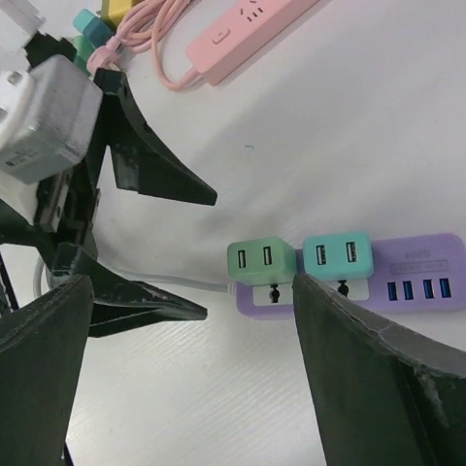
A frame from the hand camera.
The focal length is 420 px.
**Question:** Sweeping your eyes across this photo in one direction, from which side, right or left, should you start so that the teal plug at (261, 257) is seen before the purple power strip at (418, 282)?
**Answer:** left

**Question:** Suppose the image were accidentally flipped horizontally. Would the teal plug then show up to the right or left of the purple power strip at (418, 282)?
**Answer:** right

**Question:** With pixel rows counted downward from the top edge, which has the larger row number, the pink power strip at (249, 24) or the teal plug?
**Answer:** the teal plug

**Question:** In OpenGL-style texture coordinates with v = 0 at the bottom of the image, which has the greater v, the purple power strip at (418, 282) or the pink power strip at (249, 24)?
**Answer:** the pink power strip

